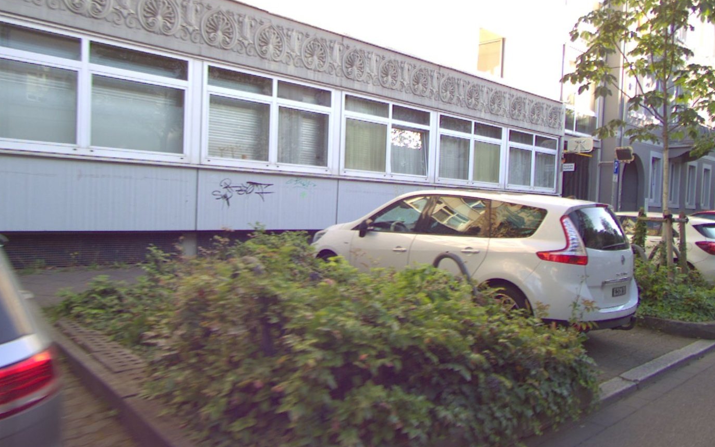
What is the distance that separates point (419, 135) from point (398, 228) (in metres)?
7.06

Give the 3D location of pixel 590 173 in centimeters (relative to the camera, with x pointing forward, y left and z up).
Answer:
(2191, -931, 194)

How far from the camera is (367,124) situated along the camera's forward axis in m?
12.4

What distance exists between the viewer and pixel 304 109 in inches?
438

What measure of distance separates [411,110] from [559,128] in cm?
717

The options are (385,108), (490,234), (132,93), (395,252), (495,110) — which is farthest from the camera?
(495,110)

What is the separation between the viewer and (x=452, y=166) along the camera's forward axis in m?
14.7

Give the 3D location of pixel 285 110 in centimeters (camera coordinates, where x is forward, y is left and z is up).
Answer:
(1064, 151, 225)

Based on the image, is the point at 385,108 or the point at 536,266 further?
the point at 385,108

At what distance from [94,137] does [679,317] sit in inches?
343

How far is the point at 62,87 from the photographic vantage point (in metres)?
7.75

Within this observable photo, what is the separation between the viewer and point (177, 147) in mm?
9065

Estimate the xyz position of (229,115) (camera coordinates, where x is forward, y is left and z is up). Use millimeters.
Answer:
(9846, 2501, 2024)

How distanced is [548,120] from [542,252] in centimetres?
1337

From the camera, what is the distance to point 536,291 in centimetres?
546

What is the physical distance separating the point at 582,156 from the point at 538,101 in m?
6.06

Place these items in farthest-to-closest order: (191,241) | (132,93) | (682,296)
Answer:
(191,241) → (132,93) → (682,296)

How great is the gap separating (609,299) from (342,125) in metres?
7.23

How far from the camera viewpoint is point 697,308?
7.18m

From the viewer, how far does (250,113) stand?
10.1 metres

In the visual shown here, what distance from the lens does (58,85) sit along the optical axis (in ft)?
25.4

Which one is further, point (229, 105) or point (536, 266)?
point (229, 105)

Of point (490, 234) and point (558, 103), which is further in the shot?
point (558, 103)
